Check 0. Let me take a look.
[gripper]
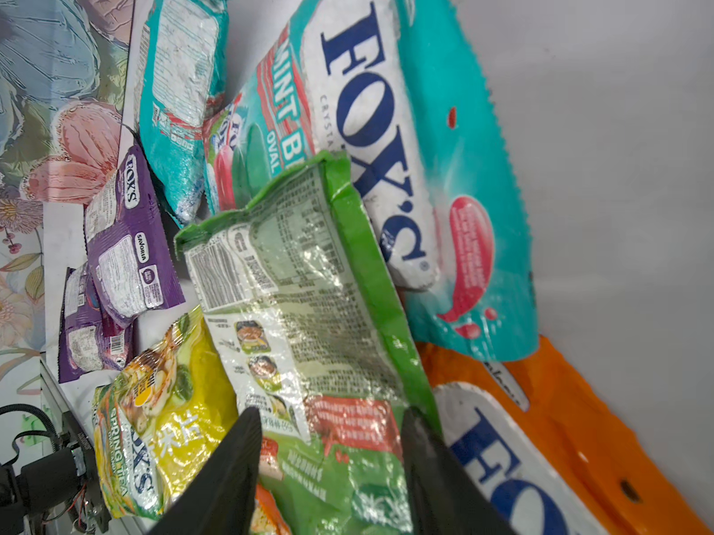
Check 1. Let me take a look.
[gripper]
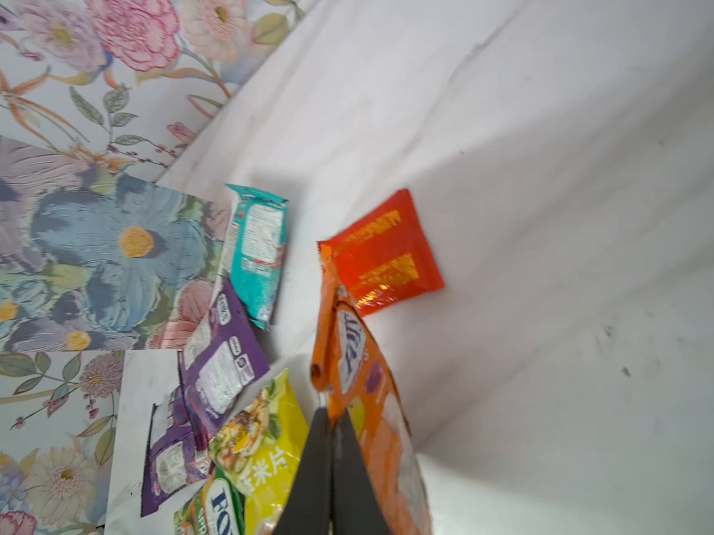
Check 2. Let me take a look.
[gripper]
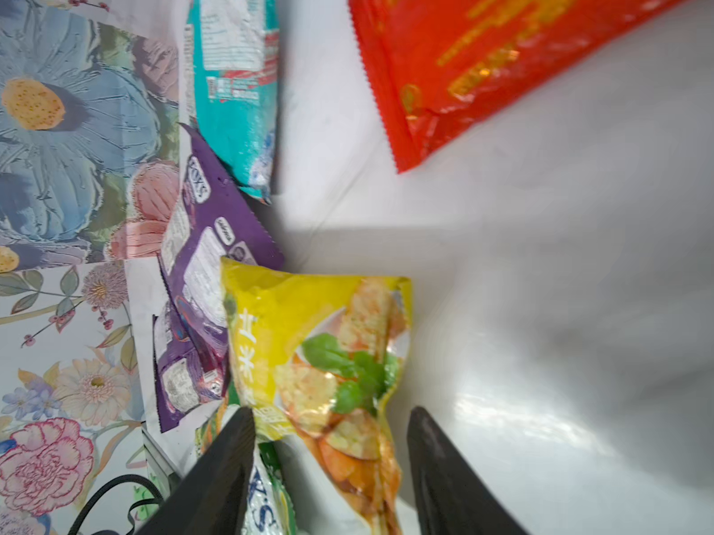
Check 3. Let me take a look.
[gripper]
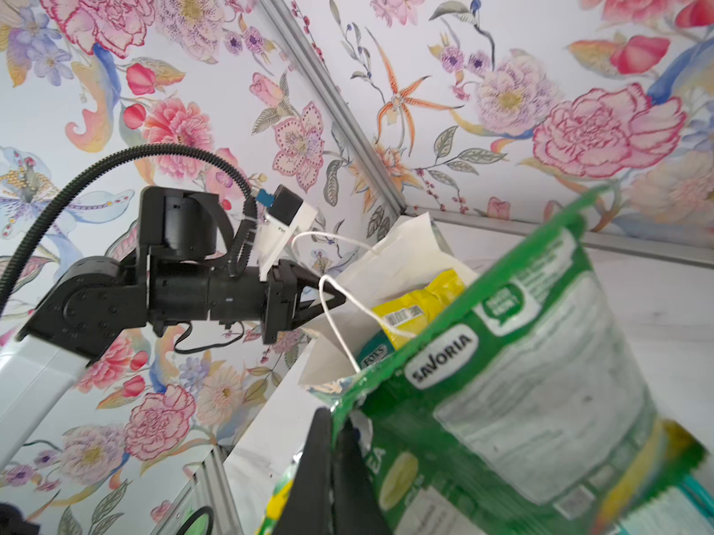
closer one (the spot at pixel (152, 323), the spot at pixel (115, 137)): spot at pixel (152, 323)
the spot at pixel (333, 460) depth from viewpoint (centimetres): 7.3
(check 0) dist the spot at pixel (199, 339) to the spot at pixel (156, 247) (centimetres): 8.2
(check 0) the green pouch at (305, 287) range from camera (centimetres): 10.2
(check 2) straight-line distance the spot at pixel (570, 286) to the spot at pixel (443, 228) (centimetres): 4.7
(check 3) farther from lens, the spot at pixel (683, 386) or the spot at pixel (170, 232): spot at pixel (683, 386)
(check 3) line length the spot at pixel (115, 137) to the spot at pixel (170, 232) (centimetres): 35.3
